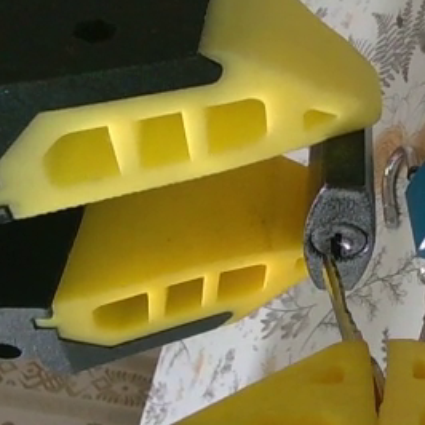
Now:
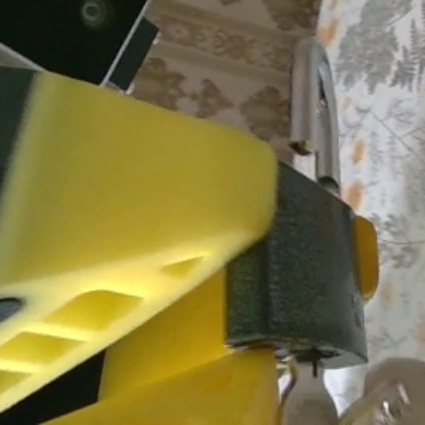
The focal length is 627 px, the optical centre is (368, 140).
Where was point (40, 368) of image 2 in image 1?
moved
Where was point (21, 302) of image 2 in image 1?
moved
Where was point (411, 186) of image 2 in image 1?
hidden
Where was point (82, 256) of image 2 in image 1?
moved
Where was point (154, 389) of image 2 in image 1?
on the gripper
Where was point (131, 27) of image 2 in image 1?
moved
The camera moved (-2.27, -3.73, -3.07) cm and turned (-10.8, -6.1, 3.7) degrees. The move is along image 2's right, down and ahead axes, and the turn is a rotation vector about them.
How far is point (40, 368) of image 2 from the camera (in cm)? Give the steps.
In image 1: it moved, so can't triangulate
Depth by eye ≈ 9.5 cm
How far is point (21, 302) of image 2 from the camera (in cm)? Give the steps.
In image 1: it moved, so can't triangulate
Depth by eye ≈ 8.1 cm
